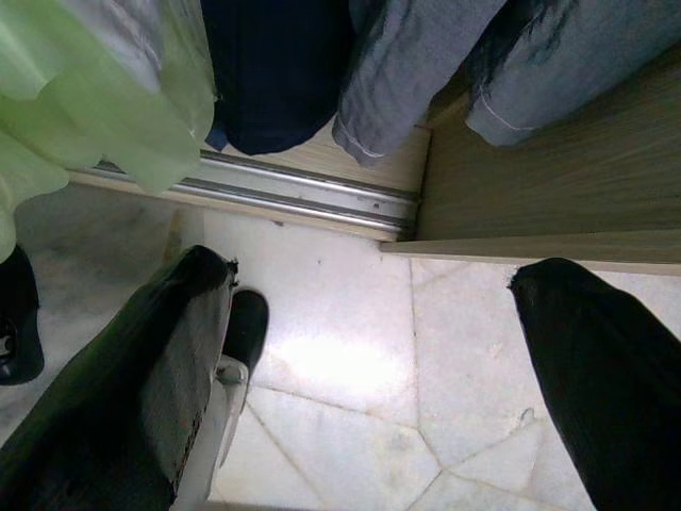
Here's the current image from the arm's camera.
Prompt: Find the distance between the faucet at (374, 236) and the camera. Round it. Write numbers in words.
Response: no faucet in view

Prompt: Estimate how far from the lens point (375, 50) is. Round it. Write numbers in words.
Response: twenty-one centimetres

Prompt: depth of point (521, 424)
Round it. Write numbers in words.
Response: sixty-nine centimetres

